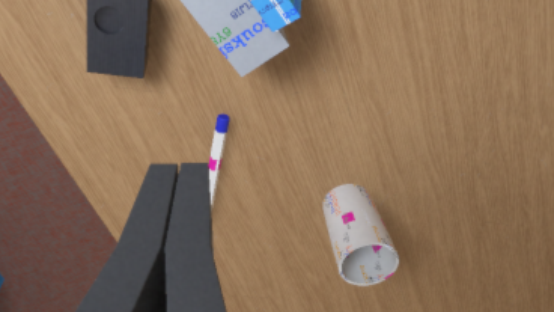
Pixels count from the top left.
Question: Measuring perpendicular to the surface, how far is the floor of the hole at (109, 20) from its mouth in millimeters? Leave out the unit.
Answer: 6

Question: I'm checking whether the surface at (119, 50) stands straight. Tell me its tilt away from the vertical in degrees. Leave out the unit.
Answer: 90

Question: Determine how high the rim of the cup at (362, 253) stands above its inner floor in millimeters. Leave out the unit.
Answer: 68

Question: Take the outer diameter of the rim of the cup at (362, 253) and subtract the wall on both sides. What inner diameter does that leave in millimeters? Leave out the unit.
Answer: 46

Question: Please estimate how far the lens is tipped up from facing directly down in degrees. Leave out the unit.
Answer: 36

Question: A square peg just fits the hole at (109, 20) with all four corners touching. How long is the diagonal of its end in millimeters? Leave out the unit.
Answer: 21

